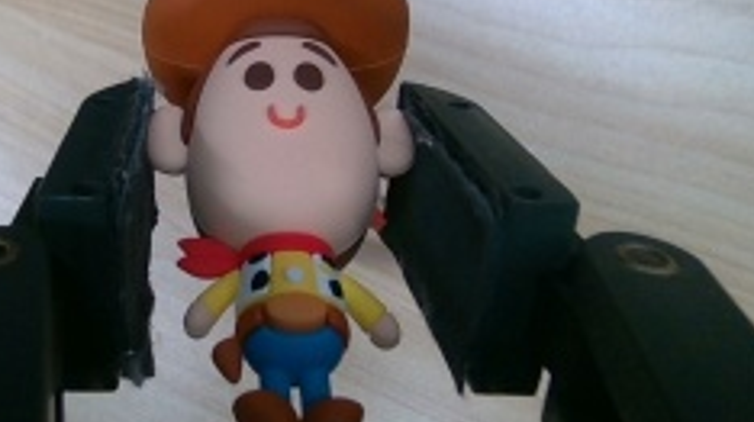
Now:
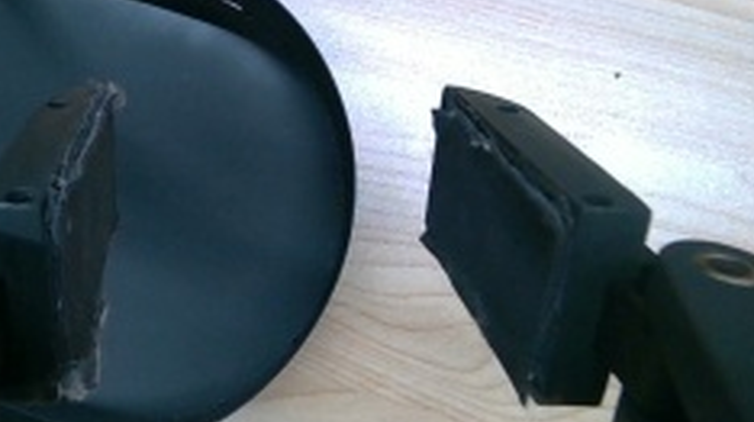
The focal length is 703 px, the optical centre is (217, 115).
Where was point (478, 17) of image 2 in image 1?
out of view
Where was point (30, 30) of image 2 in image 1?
out of view
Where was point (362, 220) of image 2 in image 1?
out of view
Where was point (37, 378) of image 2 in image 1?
on the gripper
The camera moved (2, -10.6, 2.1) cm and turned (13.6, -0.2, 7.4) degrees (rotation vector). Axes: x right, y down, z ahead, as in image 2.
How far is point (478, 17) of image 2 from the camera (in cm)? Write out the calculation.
In image 1: out of view, so can't triangulate
Depth by eye ≈ 23.6 cm
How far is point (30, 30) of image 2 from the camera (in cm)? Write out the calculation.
In image 1: out of view, so can't triangulate
Depth by eye ≈ 25.0 cm
